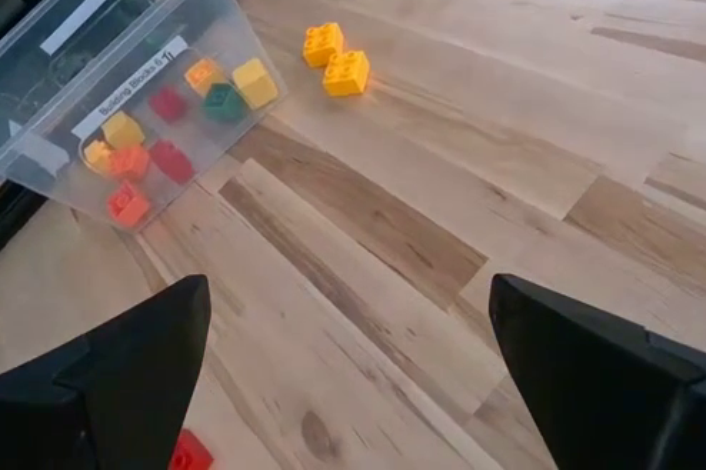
Moving a pointer leftward across the image, is the red block seen at (167, 156) reached after the yellow block seen at (349, 65)? yes
Hit the red block seen at (167, 156) sideways toward the farthest side edge of the frame. Which way is that, left or right? right
Picture a shutter sliding up over the image from the bottom. Which gets covered first: the red block seen at (167, 156) or the small yellow cube seen at (253, 82)? the red block
